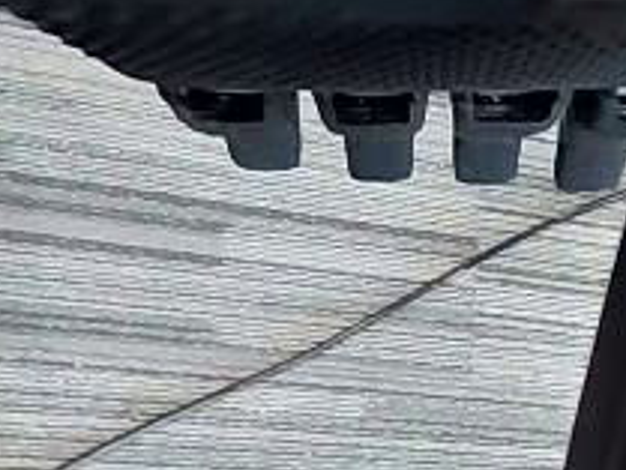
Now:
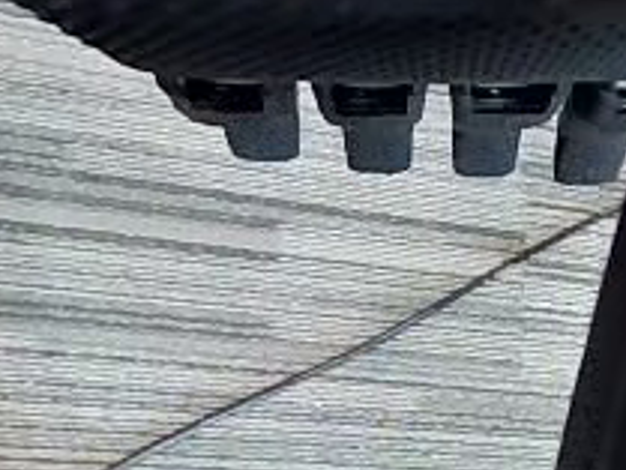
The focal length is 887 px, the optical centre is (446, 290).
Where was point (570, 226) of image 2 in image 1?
[523, 231]
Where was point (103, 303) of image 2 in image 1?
[40, 307]
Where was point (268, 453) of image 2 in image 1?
[210, 460]
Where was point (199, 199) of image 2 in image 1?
[141, 201]
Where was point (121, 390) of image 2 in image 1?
[58, 396]
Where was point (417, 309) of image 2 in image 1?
[366, 314]
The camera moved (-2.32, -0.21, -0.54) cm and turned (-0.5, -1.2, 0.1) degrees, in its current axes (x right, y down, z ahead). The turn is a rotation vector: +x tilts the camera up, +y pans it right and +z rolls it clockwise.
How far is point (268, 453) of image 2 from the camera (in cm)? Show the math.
In image 1: (210, 460)
Lens distortion: small
Corrected for the turn = (210, 460) rotated by (0.5, 1.2, -0.1) degrees = (230, 451)
Disparity in x = 230 - 268 = -38 px
Pixels from centre = 230 - 446 = -216 px
Depth = (focal length * move right - pixels from centre * move ahead) / disparity = (887 * (-2.32) - (-216) * (-0.54)) / (-38) = (-2057.84 - 116.64) / (-38) = -2174.48 / (-38) = 57.2 cm
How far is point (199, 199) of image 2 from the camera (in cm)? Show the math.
In image 1: (141, 201)
Lens distortion: small
Corrected for the turn = (141, 201) rotated by (0.5, 1.2, -0.1) degrees = (161, 194)
Disparity in x = 161 - 199 = -38 px
Pixels from centre = 161 - 446 = -285 px
Depth = (focal length * move right - pixels from centre * move ahead) / disparity = (887 * (-2.32) - (-285) * (-0.54)) / (-38) = (-2057.84 - 153.9) / (-38) = -2211.74 / (-38) = 58.2 cm
